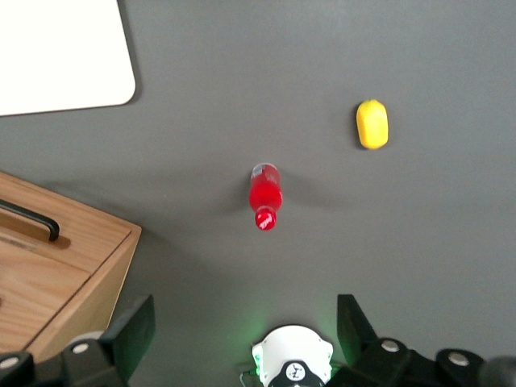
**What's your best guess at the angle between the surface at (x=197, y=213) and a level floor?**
0 degrees

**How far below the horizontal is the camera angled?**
69 degrees

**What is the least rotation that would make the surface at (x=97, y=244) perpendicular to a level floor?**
1 degree

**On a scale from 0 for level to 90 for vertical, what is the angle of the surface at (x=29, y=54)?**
1 degree

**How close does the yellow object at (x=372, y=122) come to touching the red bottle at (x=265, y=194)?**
146 mm

